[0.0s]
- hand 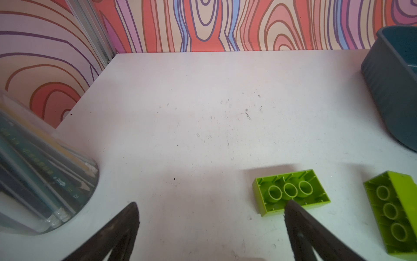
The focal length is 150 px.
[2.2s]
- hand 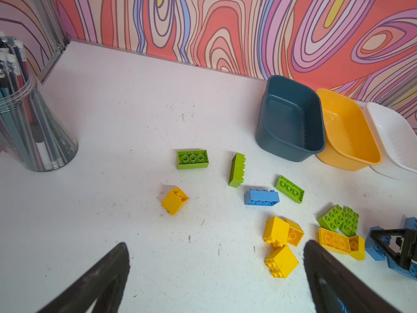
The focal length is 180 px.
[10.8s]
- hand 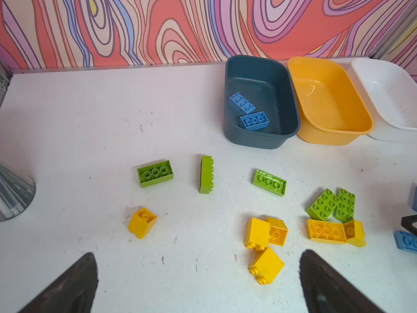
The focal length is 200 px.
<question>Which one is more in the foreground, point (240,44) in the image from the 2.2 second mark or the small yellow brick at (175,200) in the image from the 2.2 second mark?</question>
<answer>small yellow brick at (175,200) in the image from the 2.2 second mark</answer>
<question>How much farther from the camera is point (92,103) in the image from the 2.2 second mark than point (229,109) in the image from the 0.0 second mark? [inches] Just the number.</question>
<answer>6.1</answer>
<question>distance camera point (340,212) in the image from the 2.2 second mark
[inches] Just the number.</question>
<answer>15.3</answer>
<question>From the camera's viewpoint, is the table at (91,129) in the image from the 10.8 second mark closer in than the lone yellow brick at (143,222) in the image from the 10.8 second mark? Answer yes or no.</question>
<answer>No.</answer>
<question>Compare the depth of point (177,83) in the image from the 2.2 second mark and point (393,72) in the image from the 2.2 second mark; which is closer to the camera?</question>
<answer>point (177,83) in the image from the 2.2 second mark</answer>
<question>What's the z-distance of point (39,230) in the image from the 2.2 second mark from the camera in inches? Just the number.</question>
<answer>10.8</answer>
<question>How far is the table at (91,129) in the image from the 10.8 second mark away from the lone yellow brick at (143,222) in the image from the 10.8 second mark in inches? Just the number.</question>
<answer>9.6</answer>
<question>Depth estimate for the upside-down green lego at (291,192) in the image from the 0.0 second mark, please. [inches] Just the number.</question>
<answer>5.9</answer>
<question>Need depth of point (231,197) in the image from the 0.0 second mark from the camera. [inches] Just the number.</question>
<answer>6.5</answer>
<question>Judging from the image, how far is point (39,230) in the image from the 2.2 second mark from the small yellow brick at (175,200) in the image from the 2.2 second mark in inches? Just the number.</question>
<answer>8.0</answer>
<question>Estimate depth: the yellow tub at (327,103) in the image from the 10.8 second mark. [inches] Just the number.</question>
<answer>23.0</answer>
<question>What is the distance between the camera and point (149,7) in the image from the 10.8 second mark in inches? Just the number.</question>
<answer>19.1</answer>
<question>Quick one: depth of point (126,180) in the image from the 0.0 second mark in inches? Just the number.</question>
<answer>7.1</answer>
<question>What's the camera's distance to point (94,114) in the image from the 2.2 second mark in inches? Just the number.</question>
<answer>15.3</answer>
